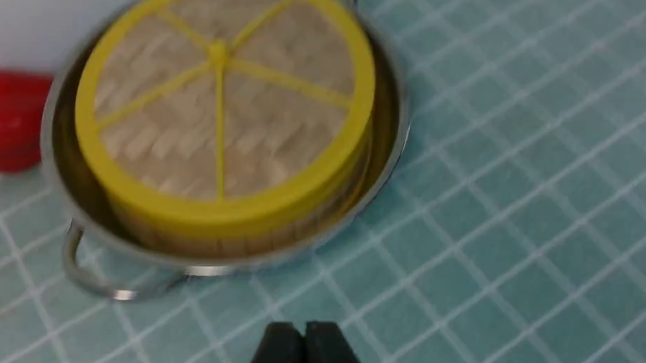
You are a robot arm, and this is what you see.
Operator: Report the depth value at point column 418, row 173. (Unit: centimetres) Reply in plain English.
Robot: Measured from the camera, point column 418, row 173 is 51.9 centimetres away.
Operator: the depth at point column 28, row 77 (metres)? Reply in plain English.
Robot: The depth of point column 28, row 77 is 0.500 metres.
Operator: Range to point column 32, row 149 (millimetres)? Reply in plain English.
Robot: The camera is separated from point column 32, row 149 by 504 millimetres.
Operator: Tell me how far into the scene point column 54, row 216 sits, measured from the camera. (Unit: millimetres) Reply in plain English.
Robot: Point column 54, row 216 has a depth from the camera of 501 millimetres.
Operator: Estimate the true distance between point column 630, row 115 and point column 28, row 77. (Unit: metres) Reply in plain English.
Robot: The vector from point column 630, row 115 to point column 28, row 77 has a length of 0.491 metres.
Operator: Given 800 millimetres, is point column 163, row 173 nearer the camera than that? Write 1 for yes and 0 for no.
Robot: 1
